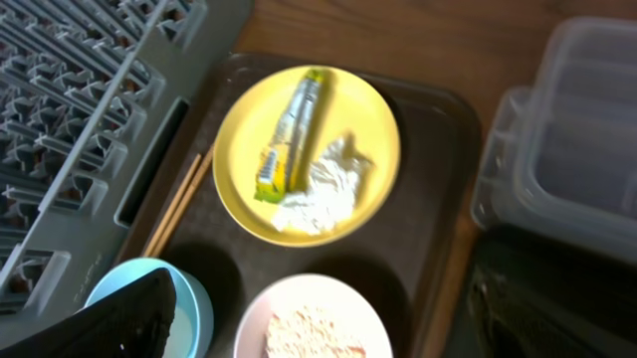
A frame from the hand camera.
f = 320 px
Question: Tool tip moves 7 inches along its heading. Still short of the blue bowl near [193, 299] afterwards?
a) No
b) Yes
Answer: a) No

Question: In which lateral direction, left or right, does the blue bowl sit relative to the gripper?
a) right
b) left
Answer: b) left

Question: Does reaching the yellow plate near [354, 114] mean moving the hand left or right?
a) left
b) right
Answer: b) right

Question: how far ahead along the gripper direction is the yellow plate
a) 6.0 inches
b) 9.9 inches
Answer: b) 9.9 inches

Question: In the tool frame, where vertically is the blue bowl compared with the gripper's line of pointing?
a) 5.9 inches up
b) 5.9 inches down
Answer: b) 5.9 inches down

